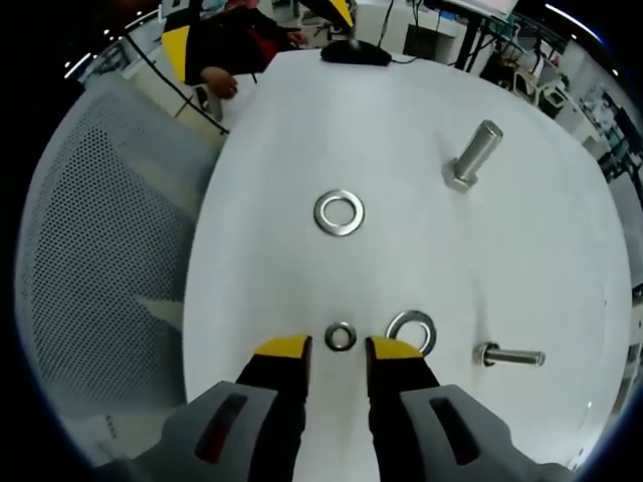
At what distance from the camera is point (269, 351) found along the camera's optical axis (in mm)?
86

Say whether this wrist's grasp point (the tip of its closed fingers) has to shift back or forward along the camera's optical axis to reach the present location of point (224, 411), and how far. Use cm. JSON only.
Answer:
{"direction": "back", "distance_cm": 7.7}

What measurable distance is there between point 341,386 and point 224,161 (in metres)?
0.210

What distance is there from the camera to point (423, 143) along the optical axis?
0.177 metres

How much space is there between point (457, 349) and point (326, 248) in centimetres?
11.9

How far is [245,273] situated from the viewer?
139 mm

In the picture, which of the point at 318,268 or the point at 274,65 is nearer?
the point at 318,268

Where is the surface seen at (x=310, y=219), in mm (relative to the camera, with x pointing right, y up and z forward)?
(-13, 19, 151)

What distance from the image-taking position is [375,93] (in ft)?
0.677

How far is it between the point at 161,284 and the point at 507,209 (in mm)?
321

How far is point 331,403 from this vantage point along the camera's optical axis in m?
0.109

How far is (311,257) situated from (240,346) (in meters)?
0.079

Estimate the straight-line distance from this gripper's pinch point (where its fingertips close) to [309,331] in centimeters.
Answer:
1.8

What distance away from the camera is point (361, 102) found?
0.199 meters

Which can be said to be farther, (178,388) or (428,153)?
(428,153)

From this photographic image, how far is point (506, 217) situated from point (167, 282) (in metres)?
0.309

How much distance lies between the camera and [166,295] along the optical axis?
0.135m

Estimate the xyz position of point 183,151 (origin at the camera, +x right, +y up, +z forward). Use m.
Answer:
(-0.134, 0.087, 0.148)

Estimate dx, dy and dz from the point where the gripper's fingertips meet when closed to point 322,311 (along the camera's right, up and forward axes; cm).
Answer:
(-0.9, 2.0, 0.4)

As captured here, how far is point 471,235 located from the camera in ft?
0.472

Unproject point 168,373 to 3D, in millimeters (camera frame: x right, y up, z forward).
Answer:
(-133, -105, 113)

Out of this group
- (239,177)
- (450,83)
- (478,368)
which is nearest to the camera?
(478,368)

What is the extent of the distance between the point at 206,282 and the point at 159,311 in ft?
0.185

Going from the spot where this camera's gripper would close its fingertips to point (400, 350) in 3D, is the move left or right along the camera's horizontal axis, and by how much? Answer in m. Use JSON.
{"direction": "right", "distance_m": 0.028}

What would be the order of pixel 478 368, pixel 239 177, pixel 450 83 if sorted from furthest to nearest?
pixel 450 83 → pixel 239 177 → pixel 478 368

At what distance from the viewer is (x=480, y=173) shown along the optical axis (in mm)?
165
